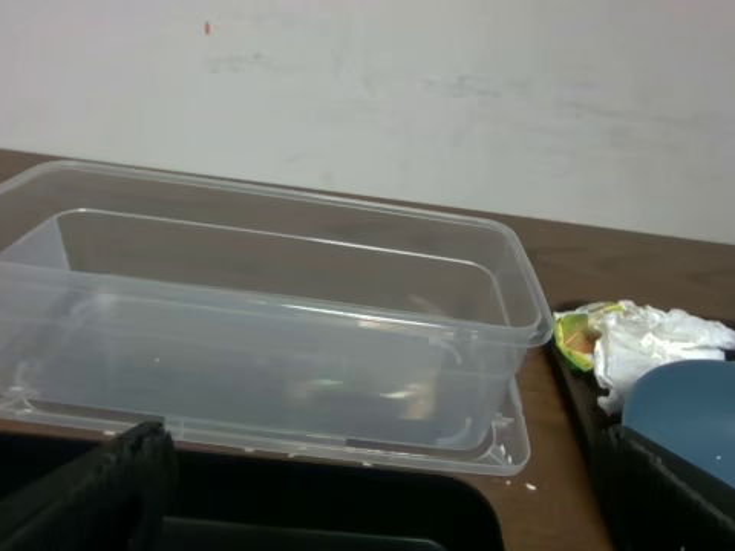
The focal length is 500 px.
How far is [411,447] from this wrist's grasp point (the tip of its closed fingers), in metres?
0.214

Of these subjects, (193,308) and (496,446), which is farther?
(496,446)

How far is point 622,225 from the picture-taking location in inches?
24.68

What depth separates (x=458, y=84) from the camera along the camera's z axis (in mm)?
543

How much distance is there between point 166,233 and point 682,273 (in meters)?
0.527

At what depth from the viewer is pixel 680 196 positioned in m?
0.604

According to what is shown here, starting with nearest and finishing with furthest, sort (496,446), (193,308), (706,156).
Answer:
1. (193,308)
2. (496,446)
3. (706,156)

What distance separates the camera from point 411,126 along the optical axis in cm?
56.8

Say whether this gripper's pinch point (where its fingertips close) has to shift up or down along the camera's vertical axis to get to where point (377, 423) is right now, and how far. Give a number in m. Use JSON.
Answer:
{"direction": "down", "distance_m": 0.051}

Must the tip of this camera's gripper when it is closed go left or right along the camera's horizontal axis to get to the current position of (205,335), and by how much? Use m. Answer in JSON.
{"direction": "left", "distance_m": 0.084}

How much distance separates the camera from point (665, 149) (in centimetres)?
57.3

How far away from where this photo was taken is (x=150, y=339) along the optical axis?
259 mm

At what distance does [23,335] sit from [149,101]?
0.379 m

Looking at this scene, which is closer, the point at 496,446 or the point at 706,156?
the point at 496,446

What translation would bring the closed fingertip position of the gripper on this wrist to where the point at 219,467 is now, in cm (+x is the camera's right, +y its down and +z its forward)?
(-7.1, 5.6, 13.8)

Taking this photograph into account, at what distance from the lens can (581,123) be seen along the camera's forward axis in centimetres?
56.0

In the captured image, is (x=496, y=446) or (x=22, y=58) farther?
(x=22, y=58)

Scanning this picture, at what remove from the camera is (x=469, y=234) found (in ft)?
1.129

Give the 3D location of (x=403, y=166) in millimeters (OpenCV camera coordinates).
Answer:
(43, -131, 594)

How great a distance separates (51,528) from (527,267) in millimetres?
263

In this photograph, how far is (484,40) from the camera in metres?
0.517

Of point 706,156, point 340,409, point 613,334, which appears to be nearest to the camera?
point 340,409

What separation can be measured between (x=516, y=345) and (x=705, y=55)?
1.593 ft

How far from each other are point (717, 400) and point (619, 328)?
0.248 ft

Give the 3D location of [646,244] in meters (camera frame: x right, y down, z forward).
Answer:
(0.342, -0.038, 0.594)

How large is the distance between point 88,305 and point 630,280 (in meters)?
0.488

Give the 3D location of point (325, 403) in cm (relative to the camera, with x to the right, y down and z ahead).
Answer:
(-2.3, 7.1, 27.8)
